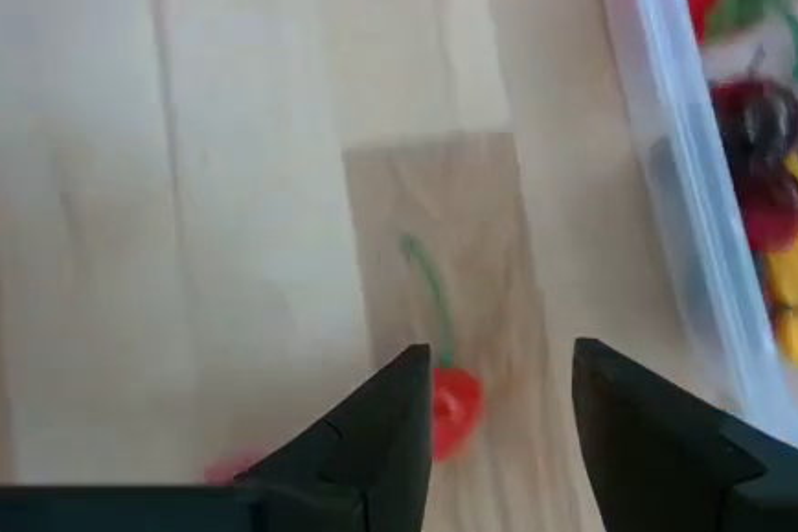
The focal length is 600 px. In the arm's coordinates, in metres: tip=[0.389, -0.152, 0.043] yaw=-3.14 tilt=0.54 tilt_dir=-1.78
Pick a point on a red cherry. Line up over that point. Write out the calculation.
Red cherry: at (453, 404)
Where the gripper would land: (470, 368)
Offset right in the picture ≈ -0.004 m
Offset up in the picture ≈ -0.008 m
Picture right, in the arm's axes = (cos(yaw), sin(yaw)) = (cos(-3.14), sin(-3.14)) = (-1.000, -0.002)
Picture up, in the arm's axes = (-sin(yaw), cos(yaw)) = (0.002, -1.000)
Move = offset right × picture right + offset up × picture up = -0.004 × (-1.000, -0.002) + (-0.008) × (0.002, -1.000) = (0.004, 0.008) m
New position = tip + move = (0.389, -0.152) + (0.004, 0.008) = (0.393, -0.144) m
Distance to move = √(0.004² + 0.008²) = 0.009 m
Lined up already (within 0.02 m)? 0.009 < 0.02, so yes
